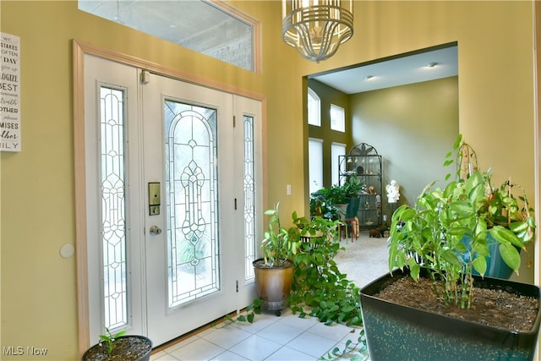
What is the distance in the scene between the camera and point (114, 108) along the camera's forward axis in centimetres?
201

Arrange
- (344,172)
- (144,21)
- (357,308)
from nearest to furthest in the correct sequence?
(144,21)
(357,308)
(344,172)

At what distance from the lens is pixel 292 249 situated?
2.76m

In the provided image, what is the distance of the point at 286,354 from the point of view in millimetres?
2154

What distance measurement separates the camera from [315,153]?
6.38 meters

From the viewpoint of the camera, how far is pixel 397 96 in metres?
6.82

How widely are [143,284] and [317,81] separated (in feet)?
17.8

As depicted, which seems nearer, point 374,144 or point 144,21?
point 144,21

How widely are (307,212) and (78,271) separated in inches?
93.8

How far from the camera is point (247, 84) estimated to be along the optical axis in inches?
114

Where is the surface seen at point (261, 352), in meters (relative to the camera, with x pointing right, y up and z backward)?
(-0.06, -1.23, -2.17)

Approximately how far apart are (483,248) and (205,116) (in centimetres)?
217

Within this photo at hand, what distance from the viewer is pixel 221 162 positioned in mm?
2666

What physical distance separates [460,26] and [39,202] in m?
3.30

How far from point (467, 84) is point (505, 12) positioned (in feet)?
1.87

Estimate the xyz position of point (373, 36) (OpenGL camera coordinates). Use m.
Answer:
(1.00, 1.39, -2.97)

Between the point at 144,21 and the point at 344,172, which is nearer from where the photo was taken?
the point at 144,21

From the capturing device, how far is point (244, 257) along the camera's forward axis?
2883 millimetres

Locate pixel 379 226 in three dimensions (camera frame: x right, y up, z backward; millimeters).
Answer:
(2330, -997, -6562)

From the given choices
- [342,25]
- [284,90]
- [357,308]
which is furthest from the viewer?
[284,90]

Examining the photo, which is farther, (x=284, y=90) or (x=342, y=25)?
(x=284, y=90)

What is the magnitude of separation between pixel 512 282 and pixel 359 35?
105 inches

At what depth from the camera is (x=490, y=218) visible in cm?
197
